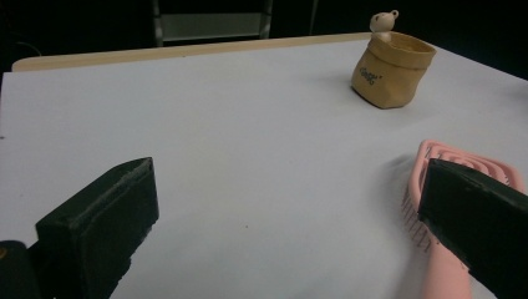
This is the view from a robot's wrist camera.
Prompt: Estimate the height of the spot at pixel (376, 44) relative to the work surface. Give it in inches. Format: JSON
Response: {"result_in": 2.8}

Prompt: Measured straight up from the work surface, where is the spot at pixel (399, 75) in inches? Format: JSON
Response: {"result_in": 1.9}

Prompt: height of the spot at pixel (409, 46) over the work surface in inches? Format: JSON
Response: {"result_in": 2.7}

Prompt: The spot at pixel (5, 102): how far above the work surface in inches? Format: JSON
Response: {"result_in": 0.0}

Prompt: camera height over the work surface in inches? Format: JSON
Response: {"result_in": 6.4}

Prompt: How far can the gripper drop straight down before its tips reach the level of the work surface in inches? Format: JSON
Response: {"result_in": 3.4}

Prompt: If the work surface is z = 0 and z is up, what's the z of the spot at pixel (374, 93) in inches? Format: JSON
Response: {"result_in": 0.7}

